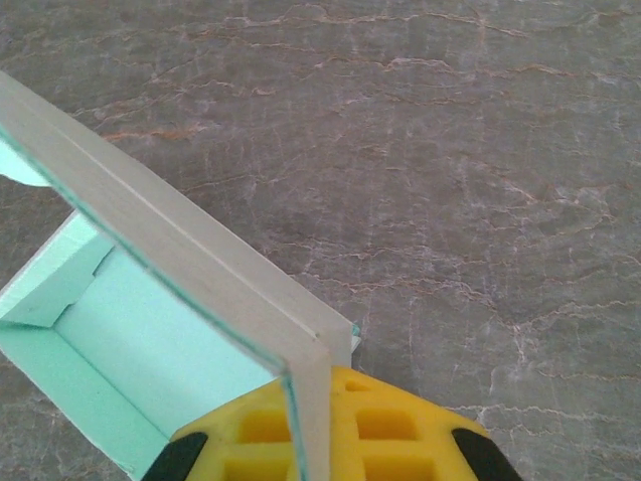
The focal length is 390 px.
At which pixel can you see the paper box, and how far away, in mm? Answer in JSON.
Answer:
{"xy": [169, 342], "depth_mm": 197}

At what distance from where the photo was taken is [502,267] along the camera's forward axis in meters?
0.208

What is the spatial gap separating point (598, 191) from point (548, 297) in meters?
0.067

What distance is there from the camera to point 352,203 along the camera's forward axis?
0.765 feet

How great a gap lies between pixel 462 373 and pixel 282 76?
0.218 m

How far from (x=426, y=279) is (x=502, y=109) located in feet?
0.384

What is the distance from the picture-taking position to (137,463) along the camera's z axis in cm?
17.8

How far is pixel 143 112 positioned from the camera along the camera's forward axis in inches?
11.06

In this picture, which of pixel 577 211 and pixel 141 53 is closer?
pixel 577 211

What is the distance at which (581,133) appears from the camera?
224 millimetres

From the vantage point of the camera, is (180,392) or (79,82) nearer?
(180,392)

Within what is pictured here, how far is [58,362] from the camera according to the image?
0.200m

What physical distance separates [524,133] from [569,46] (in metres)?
0.070

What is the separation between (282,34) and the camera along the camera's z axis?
11.12 inches

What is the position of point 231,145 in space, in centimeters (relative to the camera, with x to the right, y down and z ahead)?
(-5.8, -6.3, 26.0)

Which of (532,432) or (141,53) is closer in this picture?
(532,432)

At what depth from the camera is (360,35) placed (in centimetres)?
27.1

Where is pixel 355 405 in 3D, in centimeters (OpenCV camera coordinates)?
(0.6, 3.0, 7.2)
